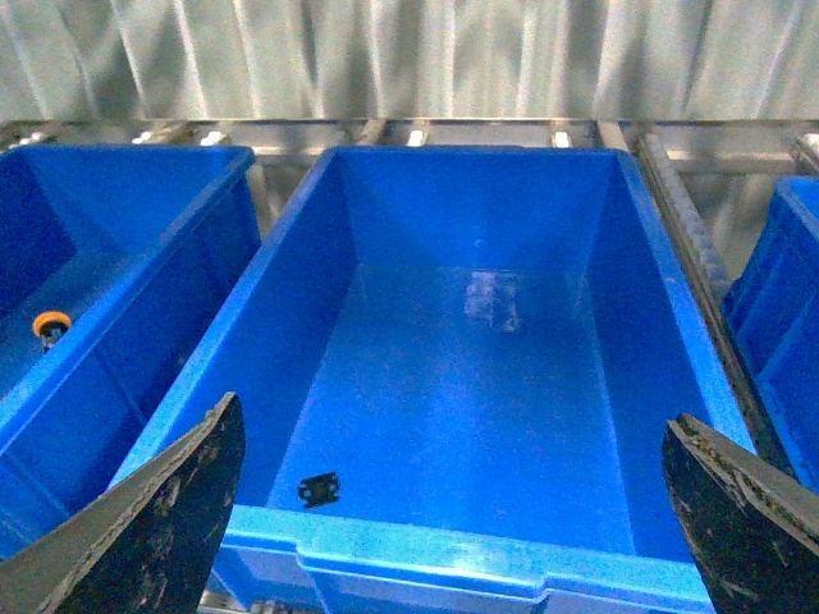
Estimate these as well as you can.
How much must you move, and which ways, to put your fingers on the box near [512, 557]? Round it. Reply in plain English.
4 centimeters to the right, 15 centimeters down and 7 centimeters forward from the fingertips.

